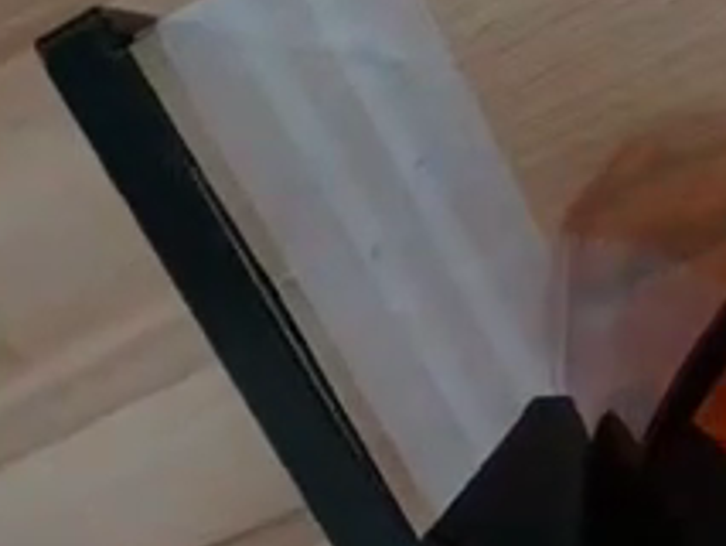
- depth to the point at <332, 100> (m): 0.20
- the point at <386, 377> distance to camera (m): 0.21
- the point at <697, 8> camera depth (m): 0.19
